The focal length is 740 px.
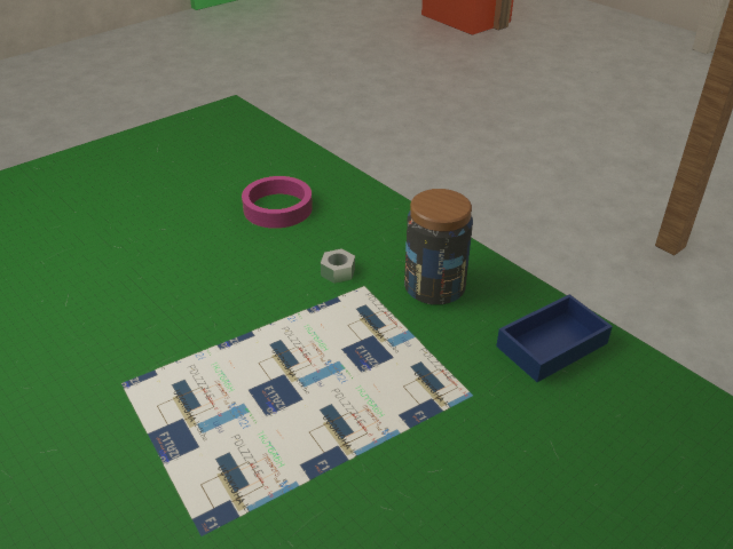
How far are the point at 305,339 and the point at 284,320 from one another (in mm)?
40

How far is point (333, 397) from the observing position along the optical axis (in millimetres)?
762

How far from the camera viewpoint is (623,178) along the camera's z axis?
97.72 inches

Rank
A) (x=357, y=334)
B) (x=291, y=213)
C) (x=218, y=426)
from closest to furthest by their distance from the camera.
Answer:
(x=218, y=426)
(x=357, y=334)
(x=291, y=213)

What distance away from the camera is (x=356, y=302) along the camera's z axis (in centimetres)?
87.8

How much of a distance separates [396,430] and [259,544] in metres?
0.171

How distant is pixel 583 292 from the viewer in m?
2.014

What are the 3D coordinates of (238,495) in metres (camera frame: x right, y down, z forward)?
(-0.114, 0.199, 0.671)

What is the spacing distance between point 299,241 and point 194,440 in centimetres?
33.4

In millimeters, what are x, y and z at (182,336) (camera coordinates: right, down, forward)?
(-204, 69, 832)

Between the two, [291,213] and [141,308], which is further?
[291,213]

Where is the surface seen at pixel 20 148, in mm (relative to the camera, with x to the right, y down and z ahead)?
(-1196, -437, 2611)

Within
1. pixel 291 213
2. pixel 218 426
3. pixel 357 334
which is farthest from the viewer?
pixel 291 213

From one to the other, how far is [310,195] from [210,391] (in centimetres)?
34.9

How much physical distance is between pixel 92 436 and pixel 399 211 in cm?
50.0

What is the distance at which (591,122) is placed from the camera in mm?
2802

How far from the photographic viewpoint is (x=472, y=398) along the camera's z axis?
761mm

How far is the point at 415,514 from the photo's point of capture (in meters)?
0.655

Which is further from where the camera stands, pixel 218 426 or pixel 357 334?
pixel 357 334

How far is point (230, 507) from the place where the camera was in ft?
2.170

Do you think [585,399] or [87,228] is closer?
[585,399]

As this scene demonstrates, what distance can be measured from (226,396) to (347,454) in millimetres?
146

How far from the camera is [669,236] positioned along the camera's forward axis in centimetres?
212.6
